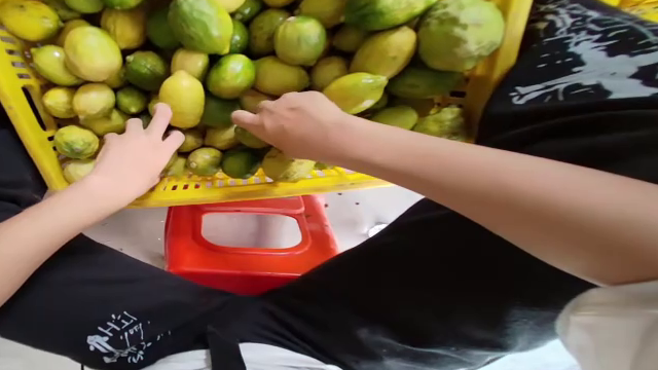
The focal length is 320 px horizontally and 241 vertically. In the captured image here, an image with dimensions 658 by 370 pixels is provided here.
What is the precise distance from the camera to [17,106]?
26.1 cm

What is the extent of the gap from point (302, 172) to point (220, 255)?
199 mm

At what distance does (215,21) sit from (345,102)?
15.8cm

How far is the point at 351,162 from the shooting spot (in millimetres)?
260

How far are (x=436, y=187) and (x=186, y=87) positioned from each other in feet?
0.82

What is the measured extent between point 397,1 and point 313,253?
377 millimetres

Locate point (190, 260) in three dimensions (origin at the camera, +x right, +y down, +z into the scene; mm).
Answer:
(-181, 141, 414)

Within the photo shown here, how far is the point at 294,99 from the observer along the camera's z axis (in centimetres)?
30.3

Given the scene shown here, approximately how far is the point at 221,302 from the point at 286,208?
0.28 meters

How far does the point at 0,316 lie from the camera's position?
0.647 ft

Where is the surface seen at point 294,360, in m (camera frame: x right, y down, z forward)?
(-0.026, 0.206, 0.290)

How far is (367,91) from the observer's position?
0.35 m

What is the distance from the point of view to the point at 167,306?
297 mm

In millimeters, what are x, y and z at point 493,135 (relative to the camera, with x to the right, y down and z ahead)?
(120, -52, 351)

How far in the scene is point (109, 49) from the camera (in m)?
0.28

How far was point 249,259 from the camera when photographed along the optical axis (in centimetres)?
45.1

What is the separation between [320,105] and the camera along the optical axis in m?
0.28

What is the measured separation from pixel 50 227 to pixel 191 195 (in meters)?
0.19
